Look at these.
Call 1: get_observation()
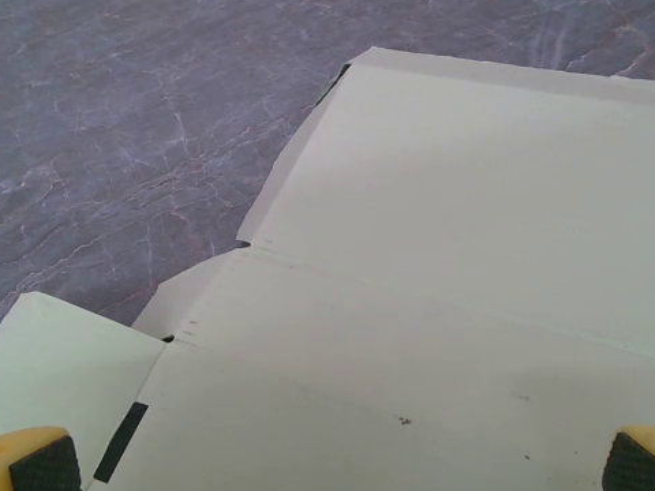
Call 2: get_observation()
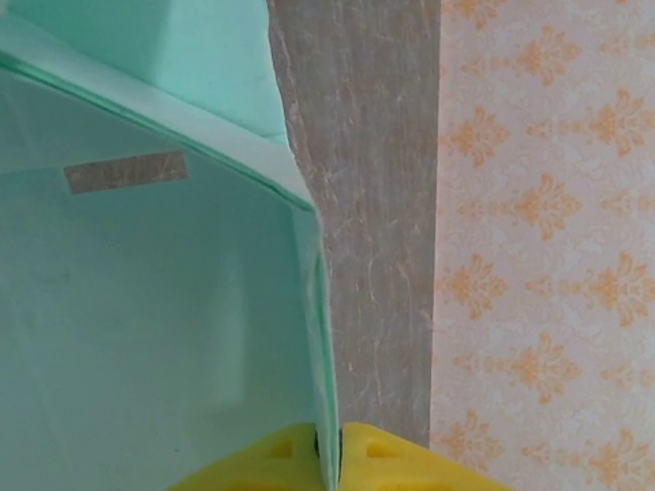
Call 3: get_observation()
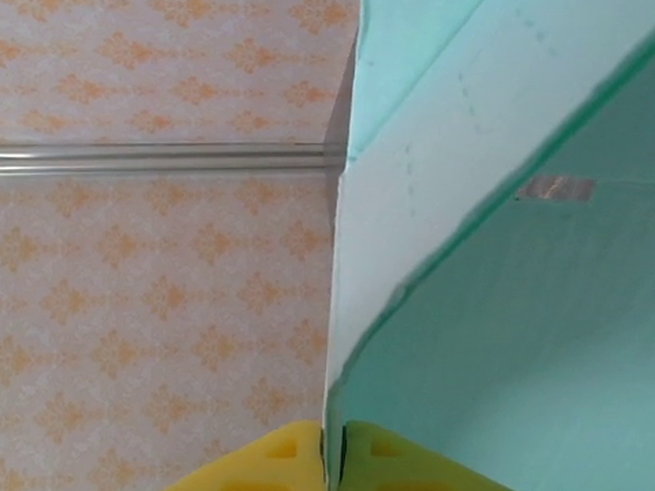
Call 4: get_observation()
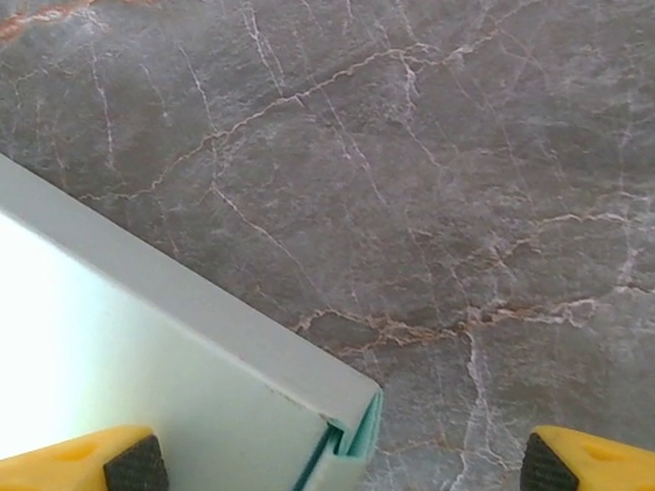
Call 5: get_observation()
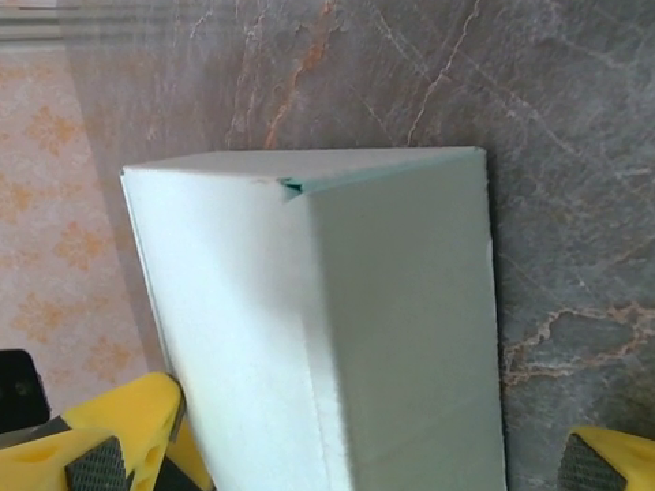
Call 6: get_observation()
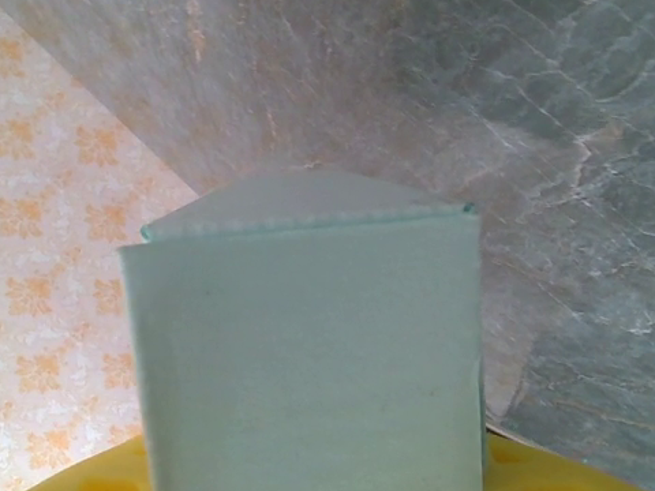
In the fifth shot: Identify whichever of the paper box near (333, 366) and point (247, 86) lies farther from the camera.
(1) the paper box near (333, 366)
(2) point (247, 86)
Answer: 2
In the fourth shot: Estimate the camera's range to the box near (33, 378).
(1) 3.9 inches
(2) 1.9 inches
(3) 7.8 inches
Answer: 1
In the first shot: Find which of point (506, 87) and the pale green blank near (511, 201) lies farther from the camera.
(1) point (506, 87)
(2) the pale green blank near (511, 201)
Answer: 1
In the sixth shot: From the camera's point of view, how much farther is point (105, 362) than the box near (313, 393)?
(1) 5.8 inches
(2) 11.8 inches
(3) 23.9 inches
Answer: 3
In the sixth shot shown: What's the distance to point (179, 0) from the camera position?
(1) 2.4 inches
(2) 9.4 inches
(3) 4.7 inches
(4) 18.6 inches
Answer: 2
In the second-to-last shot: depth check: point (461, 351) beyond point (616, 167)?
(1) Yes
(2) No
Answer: 1
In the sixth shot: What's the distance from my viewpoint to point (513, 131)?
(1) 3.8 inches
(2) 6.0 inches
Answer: 2
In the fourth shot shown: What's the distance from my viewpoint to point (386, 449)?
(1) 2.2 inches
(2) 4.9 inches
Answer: 2
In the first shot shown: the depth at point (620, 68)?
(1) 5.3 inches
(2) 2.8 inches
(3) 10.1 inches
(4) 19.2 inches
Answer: 3
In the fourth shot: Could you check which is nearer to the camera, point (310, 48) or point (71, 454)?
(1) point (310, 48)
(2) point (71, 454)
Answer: 2
